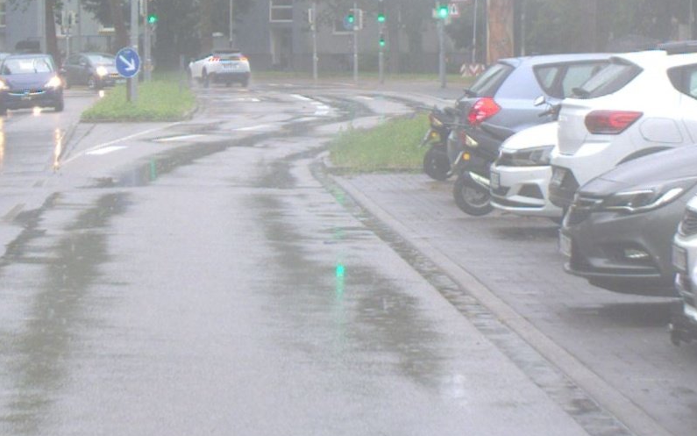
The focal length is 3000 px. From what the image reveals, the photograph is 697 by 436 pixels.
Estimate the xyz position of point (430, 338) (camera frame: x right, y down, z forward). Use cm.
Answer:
(43, 64, 1613)

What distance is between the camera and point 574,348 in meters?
15.4

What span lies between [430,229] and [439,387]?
11.7 m

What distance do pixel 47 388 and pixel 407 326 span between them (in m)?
3.64

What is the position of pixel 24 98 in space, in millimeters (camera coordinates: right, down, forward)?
(-8031, -2928, 74351)

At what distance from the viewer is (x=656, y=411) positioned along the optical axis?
12796 mm

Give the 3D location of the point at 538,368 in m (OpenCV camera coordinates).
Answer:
(0.91, 0.72, 14.56)

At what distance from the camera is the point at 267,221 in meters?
26.2

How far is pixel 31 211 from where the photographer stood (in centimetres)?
2736

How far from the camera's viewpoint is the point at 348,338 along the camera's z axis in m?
16.1

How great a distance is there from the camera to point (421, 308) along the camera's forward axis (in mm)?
17819

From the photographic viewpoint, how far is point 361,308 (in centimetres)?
1773

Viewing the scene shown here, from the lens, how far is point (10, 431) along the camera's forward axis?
11.9 meters

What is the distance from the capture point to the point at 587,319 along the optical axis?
55.7 ft
